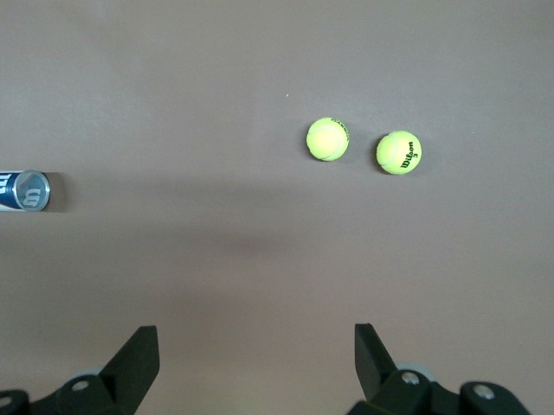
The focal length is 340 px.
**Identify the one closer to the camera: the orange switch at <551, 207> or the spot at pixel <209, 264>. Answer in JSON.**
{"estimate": null}

**distance from camera to the spot at pixel <380, 130>? Report lengths in metres. Answer in JSON.**
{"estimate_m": 0.562}

**Range to the spot at pixel <153, 90>? Report lengths in metres. Answer in JSON.**
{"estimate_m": 0.583}

**Give the pixel coordinates of any balls. Answer in JSON.**
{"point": [328, 139]}

